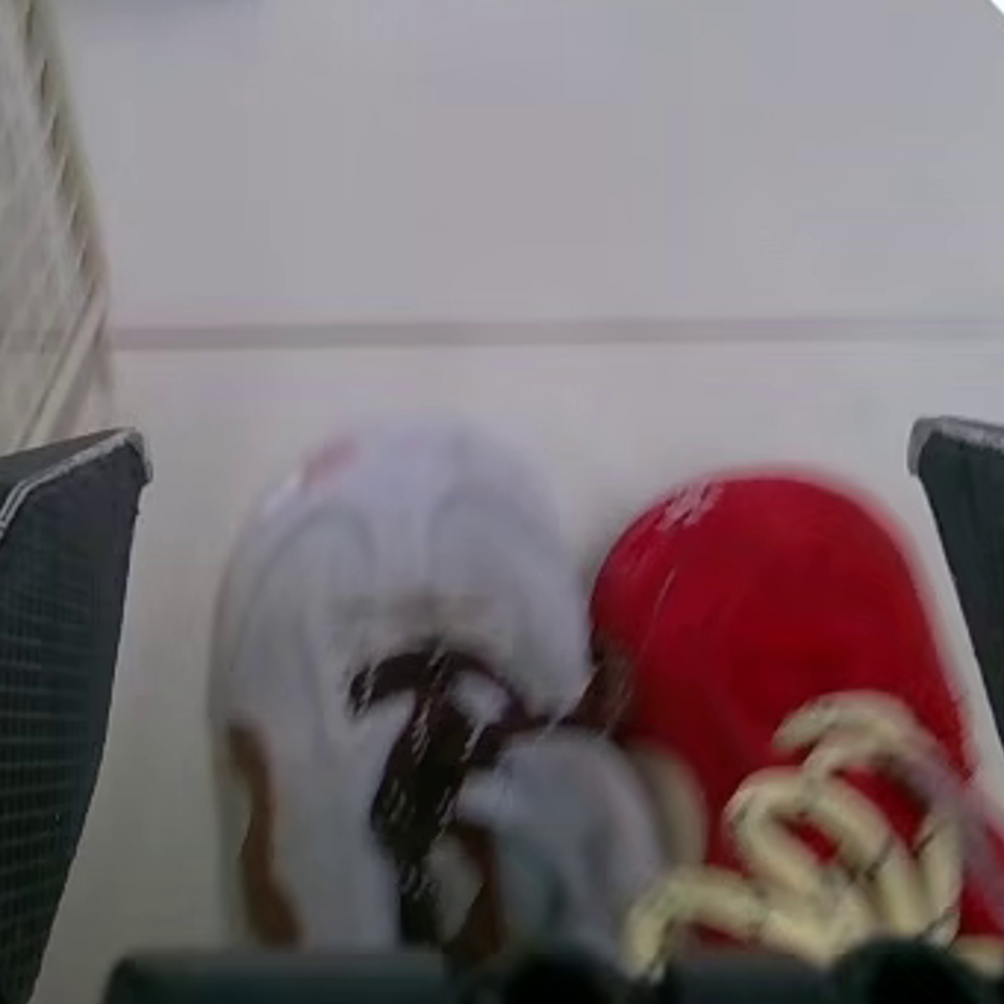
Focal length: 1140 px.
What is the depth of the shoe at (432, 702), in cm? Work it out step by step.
Real span ~ 6.5 cm
Opposite edges: (212, 729), (601, 682)
Span in pixels = sqrt((601 - 212)**2 + (729 - 682)**2) = 392 px
Distance from the camera = focal length * real span / span in pixels = 1140 * 6.5 / 392 = 18.9 cm
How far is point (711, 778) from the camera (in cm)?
17.7
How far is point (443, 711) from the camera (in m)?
0.171
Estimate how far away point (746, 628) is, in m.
0.200
